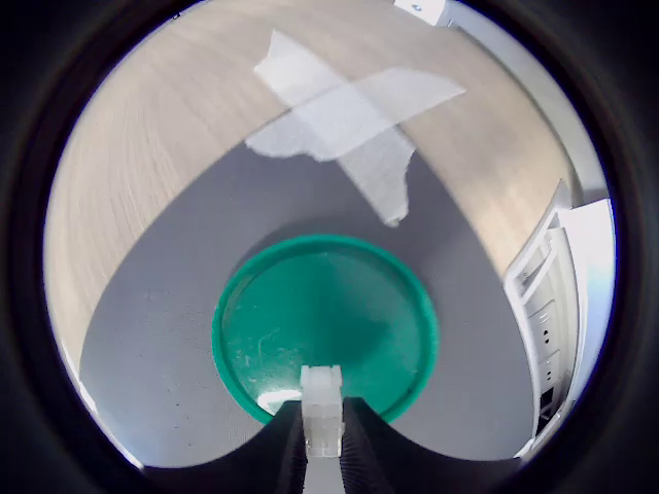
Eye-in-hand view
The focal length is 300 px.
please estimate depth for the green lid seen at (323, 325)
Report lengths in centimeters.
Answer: approx. 10.4 cm
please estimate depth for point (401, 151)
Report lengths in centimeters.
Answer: approx. 10.9 cm
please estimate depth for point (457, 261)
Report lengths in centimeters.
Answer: approx. 11.0 cm
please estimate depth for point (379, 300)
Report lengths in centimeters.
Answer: approx. 10.5 cm
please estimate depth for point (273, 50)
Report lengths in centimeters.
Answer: approx. 10.7 cm
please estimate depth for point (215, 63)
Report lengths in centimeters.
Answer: approx. 10.5 cm
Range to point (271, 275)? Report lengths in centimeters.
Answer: approx. 10.2 cm
